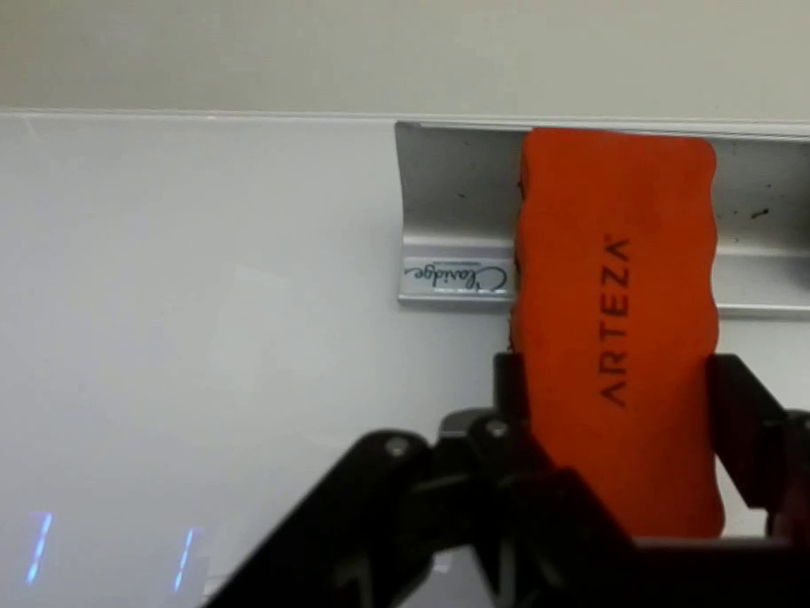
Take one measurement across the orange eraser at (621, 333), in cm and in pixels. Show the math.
Real size ~ 5.2 cm
Opposite edges: (512, 336), (717, 331)
Size in the image = sqrt((717 - 512)**2 + (336 - 331)**2) = 205 px
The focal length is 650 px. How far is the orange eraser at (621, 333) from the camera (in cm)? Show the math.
Distance from the camera = focal length * real size / size in the image = 650 * 5.2 / 205 = 16.5 cm
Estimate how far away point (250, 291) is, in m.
0.234
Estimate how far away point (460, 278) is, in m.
0.229
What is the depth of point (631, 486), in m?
0.155
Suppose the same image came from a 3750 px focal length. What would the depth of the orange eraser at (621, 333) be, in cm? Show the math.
Distance from the camera = focal length * real size / size in the image = 3750 * 5.2 / 205 = 95.1 cm
